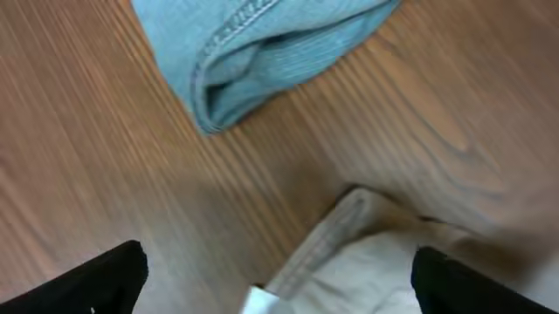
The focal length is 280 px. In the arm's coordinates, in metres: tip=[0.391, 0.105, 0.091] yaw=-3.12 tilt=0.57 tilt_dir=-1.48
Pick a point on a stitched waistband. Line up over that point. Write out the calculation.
Stitched waistband: pixel (319, 240)
Where the gripper would land: (284, 223)
Offset right in the picture ≈ 0.023 m
Offset up in the picture ≈ -0.010 m
Picture right, in the arm's axes = (cos(yaw), sin(yaw)) = (cos(-3.12), sin(-3.12)) = (-1.000, -0.022)
Picture up, in the arm's axes = (-sin(yaw), cos(yaw)) = (0.022, -1.000)
Move = offset right × picture right + offset up × picture up = 0.023 × (-1.000, -0.022) + (-0.010) × (0.022, -1.000) = (-0.023, 0.009) m
Target = tip + move = (0.391, 0.105) + (-0.023, 0.009) = (0.368, 0.114) m
Distance to move = √((-0.023)² + 0.009²) = 0.025 m
Lined up before the move (within 0.02 m)? 0.025 ≥ 0.02, so no
